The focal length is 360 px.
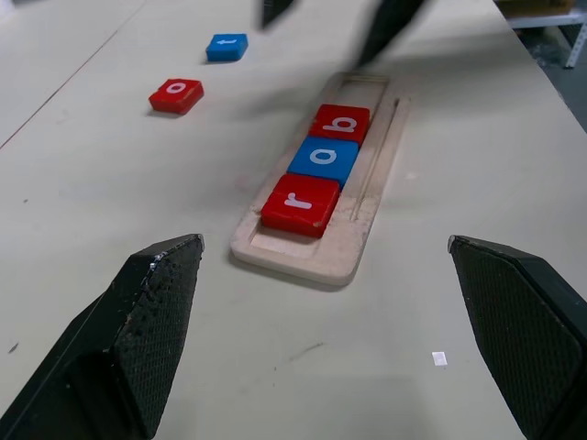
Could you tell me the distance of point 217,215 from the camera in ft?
0.657

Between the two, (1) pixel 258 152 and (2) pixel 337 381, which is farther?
(1) pixel 258 152

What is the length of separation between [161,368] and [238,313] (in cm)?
8.6

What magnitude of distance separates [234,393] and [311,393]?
1.14 inches

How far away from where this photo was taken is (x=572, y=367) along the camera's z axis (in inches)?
2.37

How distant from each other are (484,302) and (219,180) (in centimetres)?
16.7

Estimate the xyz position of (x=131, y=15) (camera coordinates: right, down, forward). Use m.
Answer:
(-0.203, -0.257, 0.456)

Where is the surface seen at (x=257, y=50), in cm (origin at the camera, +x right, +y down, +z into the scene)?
(-3.3, -15.4, 33.2)

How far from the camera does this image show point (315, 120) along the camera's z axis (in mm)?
228

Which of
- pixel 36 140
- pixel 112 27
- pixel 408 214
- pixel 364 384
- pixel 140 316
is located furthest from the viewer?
pixel 112 27

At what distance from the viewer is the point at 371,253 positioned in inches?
6.67

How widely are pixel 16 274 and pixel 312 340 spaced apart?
0.545 feet

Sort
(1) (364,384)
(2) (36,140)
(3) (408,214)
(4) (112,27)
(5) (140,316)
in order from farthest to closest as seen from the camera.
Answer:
(4) (112,27) > (2) (36,140) > (3) (408,214) > (1) (364,384) > (5) (140,316)

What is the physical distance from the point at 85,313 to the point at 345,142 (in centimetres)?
17.4

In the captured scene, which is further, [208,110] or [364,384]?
[208,110]

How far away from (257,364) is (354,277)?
0.055 metres

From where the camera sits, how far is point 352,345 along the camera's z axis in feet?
0.466

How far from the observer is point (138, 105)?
296mm

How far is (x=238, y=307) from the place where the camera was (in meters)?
0.161

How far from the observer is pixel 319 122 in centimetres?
22.7

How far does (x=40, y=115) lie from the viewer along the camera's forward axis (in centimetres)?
30.9

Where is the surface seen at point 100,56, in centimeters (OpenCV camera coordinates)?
(-20.1, -17.0, 37.8)

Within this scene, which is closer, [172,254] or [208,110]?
[172,254]
